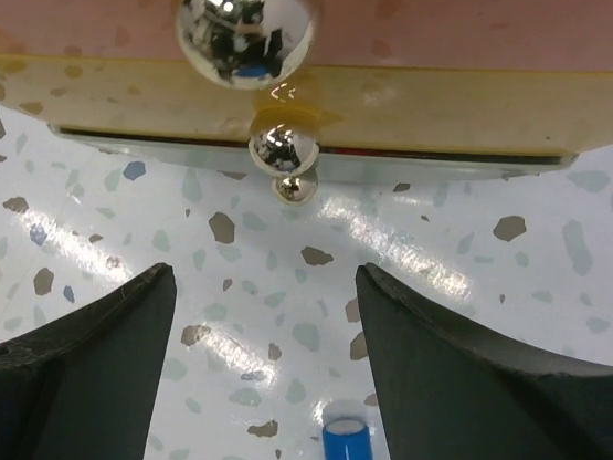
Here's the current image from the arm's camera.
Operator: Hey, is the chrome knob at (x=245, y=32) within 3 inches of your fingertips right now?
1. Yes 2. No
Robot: 2
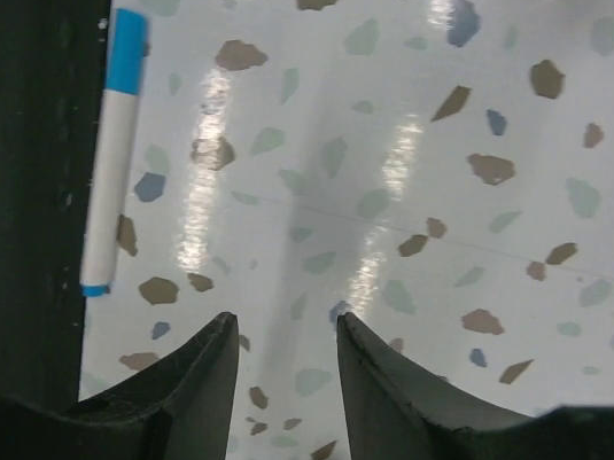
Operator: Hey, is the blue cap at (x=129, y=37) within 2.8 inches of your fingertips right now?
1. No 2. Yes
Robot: 1
